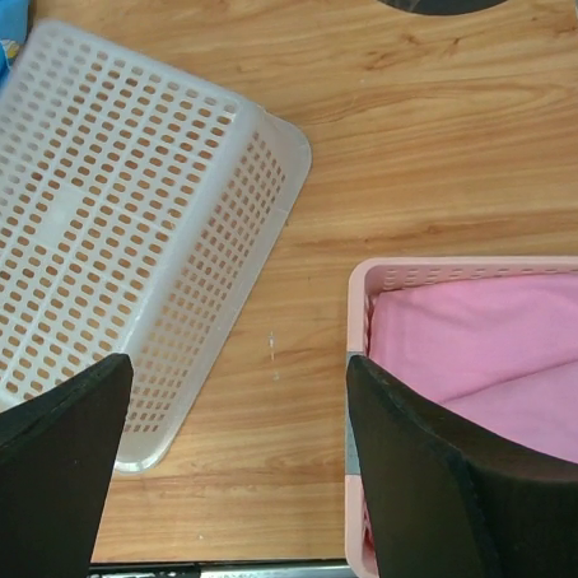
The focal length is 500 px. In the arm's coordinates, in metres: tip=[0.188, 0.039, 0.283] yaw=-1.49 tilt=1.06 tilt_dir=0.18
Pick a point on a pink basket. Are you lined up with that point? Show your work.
Pink basket: pixel (377, 276)
Going straight down, the gripper lands at: (311, 384)
Gap right in the image ≈ 0.054 m
Gap up in the image ≈ 0.074 m
Image right, in the arm's axes = (cos(yaw), sin(yaw)) = (cos(-1.49), sin(-1.49)) = (0.081, -0.997)
Image up, in the arm's axes = (-sin(yaw), cos(yaw)) = (0.997, 0.081)
Move = gap right * image right + gap up * image up = 0.054 * (0.081, -0.997) + 0.074 * (0.997, 0.081) = (0.078, -0.048) m
Goal = tip + move = (0.188, 0.039) + (0.078, -0.048) = (0.266, -0.009) m
Distance to move = sqrt(0.078^2 + (-0.048)^2) = 0.092 m
Lined up (within 0.02 m)? 0.092 >= 0.02, so no
